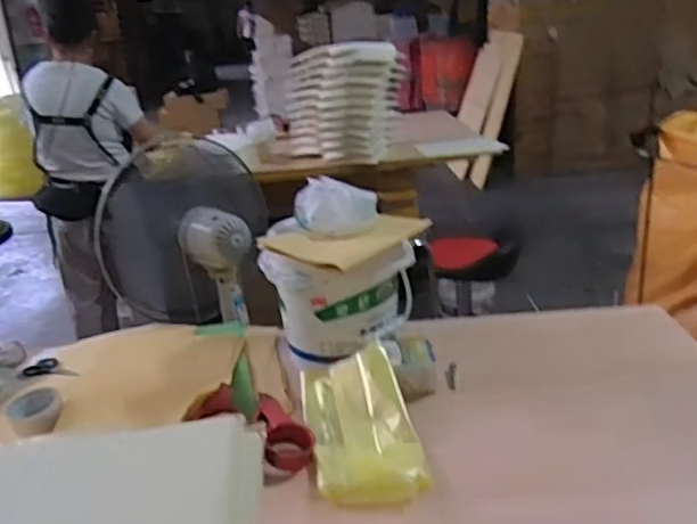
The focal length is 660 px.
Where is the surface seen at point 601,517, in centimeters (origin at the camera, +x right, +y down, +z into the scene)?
(39.0, 39.4, 101.6)

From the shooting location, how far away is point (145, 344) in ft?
4.640

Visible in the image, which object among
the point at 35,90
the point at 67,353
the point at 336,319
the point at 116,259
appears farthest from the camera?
the point at 116,259

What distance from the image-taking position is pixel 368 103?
8.739ft

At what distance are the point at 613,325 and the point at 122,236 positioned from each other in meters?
1.838

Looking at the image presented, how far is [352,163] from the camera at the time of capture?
265.3 cm

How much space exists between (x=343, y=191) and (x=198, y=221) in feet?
1.421

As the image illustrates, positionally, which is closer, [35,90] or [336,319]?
[336,319]

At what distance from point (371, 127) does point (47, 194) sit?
1276 millimetres

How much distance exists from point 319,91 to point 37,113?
111.7 centimetres

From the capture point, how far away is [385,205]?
277.4 cm

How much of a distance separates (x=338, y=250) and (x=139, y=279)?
1.622 metres

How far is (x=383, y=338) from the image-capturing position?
1.216 meters

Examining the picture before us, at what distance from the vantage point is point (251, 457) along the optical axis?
1.601 feet

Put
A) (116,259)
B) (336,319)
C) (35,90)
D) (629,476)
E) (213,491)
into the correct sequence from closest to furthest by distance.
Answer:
1. (213,491)
2. (629,476)
3. (336,319)
4. (35,90)
5. (116,259)

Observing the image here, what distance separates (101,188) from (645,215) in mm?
1853

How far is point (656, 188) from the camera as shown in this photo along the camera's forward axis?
6.276 ft

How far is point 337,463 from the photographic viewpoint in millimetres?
971

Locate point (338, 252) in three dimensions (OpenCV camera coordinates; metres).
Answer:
(-0.017, -0.017, 1.173)

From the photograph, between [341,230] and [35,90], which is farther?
[35,90]

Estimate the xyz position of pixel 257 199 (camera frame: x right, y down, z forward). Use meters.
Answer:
(-0.232, -0.159, 1.692)

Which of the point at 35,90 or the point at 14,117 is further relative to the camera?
the point at 14,117

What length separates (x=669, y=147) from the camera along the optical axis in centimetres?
192.4
